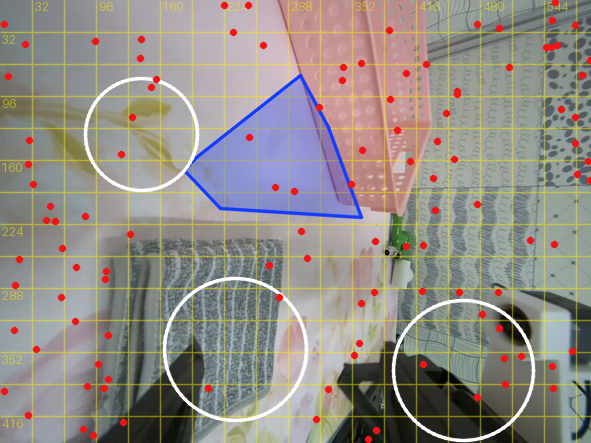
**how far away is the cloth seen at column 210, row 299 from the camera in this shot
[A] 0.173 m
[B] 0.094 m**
[A] 0.173 m

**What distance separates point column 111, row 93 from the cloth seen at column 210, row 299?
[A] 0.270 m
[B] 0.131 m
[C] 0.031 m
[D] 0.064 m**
[B] 0.131 m

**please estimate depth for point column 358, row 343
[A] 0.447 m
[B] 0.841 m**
[A] 0.447 m

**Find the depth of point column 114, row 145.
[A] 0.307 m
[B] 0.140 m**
[B] 0.140 m

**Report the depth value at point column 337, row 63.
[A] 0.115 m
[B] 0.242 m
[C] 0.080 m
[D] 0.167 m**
[B] 0.242 m

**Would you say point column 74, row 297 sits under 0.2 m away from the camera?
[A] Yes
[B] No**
[A] Yes

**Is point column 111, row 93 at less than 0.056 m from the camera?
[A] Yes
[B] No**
[B] No

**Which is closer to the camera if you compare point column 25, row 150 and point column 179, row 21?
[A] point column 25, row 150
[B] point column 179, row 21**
[A] point column 25, row 150

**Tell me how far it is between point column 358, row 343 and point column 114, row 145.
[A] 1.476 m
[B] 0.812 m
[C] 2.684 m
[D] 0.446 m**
[D] 0.446 m

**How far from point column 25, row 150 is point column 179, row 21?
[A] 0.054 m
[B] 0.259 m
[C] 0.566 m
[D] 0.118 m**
[D] 0.118 m

